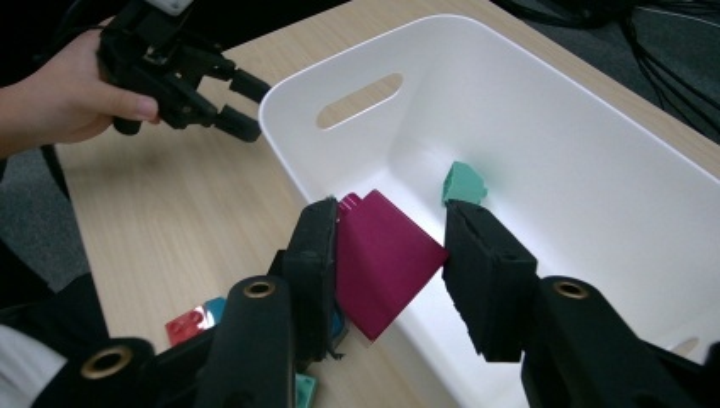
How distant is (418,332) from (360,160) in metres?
0.16

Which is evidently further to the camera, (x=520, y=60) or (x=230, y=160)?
(x=230, y=160)

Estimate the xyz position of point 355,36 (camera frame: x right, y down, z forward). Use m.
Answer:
(-0.005, -0.230, 0.507)

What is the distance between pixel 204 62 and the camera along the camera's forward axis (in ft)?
1.10

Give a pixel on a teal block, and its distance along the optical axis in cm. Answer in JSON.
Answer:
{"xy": [462, 181], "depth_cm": 32.9}

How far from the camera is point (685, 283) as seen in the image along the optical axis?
232mm

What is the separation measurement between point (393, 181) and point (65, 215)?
116.2 cm

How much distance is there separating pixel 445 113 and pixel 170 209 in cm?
28.2

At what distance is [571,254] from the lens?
11.81 inches

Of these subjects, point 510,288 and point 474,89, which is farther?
point 474,89

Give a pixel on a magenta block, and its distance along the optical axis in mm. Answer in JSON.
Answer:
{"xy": [382, 262], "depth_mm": 100}

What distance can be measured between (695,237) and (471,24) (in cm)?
19.9

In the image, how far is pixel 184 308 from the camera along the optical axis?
0.31 m

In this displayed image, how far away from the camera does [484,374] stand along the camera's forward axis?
0.28 metres

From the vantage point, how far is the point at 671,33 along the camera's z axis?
5.022ft

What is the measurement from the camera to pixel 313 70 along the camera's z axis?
0.25 m

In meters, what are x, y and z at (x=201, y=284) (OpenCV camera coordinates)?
(-0.139, 0.071, 0.324)

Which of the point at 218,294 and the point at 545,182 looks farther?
the point at 218,294

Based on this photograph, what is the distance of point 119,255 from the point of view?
340 millimetres

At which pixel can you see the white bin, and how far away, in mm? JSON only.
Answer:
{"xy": [528, 102], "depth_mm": 268}
